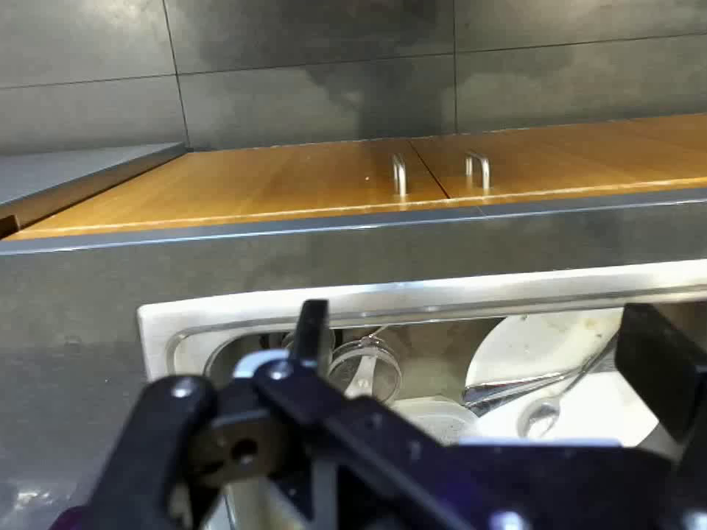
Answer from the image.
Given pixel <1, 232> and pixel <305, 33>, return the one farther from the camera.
pixel <305, 33>
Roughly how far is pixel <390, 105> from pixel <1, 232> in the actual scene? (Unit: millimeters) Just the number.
842
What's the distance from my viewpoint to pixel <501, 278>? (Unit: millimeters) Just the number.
410
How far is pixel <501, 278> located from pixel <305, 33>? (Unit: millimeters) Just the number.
940
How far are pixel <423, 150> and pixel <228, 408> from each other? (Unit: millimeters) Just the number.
869
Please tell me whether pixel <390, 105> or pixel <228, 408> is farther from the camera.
pixel <390, 105>
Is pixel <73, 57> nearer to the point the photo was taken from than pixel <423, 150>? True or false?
False
